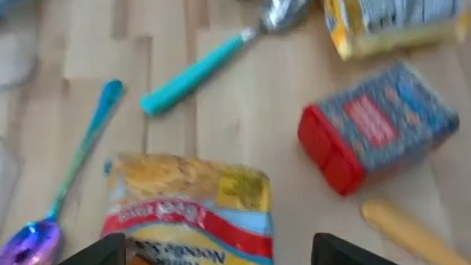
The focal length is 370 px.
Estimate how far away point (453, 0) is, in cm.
29.2
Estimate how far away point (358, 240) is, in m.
0.261
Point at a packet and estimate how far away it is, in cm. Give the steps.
Location: (188, 203)
Opposite edges: (102, 231), (272, 254)
Apparent size = √((272 − 102)² + (254 − 231)²) = 172 px
True size ≈ 11.2 cm
Distance from the camera = focal length × true size ÷ apparent size = 370 × 11.2 ÷ 172 = 24.1 cm
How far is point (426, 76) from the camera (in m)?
0.303
